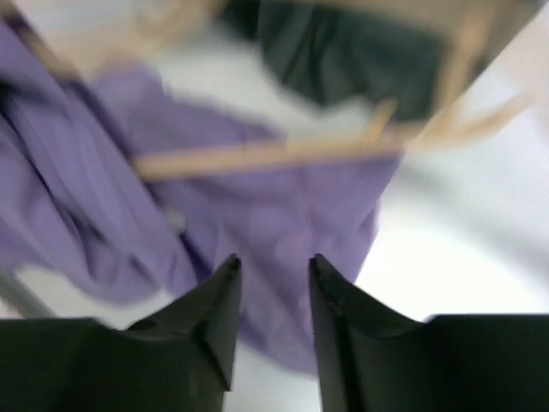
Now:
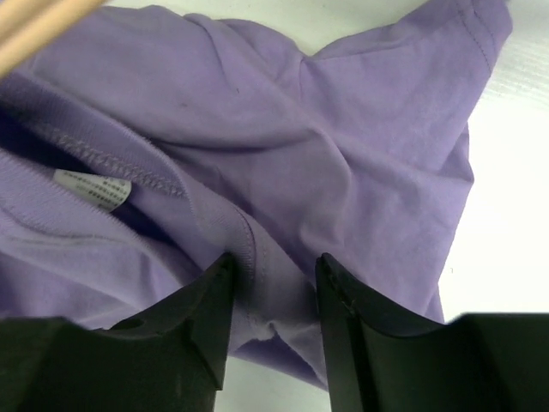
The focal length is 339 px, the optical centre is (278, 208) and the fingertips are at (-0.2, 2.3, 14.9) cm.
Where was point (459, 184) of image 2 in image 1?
[366, 241]
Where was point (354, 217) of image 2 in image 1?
[307, 248]
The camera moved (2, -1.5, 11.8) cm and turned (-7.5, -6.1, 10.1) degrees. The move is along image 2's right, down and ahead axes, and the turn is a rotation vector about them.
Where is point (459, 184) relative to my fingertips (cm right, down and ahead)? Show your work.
Same point in image 1: (366, 241)
Lens distortion: small
With the camera's turn undone = (366, 241) rotated by (7.5, 6.1, -10.1) degrees = (406, 177)
Disparity in x = 406 - 459 = -53 px
Pixels from centre = 406 - 278 = 128 px
Depth = (focal length * move right - pixels from centre * move ahead) / disparity = (339 * 2 - 128 * 11.8) / (-53) = (678 - 1510.4) / (-53) = -832.4 / (-53) = 15.7 cm
Right of the camera = (x - centre x) * depth / focal length = (459 - 278) * 15.7 / 339 = 8.4 cm
Down from the camera = (y - centre y) * depth / focal length = (184 - 208) * 15.7 / 339 = -1.1 cm
Offset = (right, down, depth) - fingertips = (8.4, -1.1, 15.7) - (-0.2, 2.3, 14.9) = (8.6, -3.4, 0.8) cm
Is that point where the fingertips would close? no
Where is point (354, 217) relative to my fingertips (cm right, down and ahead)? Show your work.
Same point in image 1: (307, 248)
Lens distortion: small
With the camera's turn undone = (307, 248) rotated by (7.5, 6.1, -10.1) degrees = (346, 195)
Disparity in y = 195 - 217 = -22 px
Pixels from centre = 195 - 208 = -13 px
Depth = (focal length * move down - pixels from centre * move ahead) / disparity = (339 * (-1.5) - (-13) * 11.8) / (-22) = (-508.5 - (-153.4)) / (-22) = -355.1 / (-22) = 16.1 cm
Right of the camera = (x - centre x) * depth / focal length = (354 - 278) * 16.1 / 339 = 3.6 cm
Down from the camera = (y - centre y) * depth / focal length = (217 - 208) * 16.1 / 339 = 0.4 cm
Offset = (right, down, depth) - fingertips = (3.6, 0.4, 16.1) - (-0.2, 2.3, 14.9) = (3.8, -1.9, 1.2) cm
Is that point where the fingertips would close? no
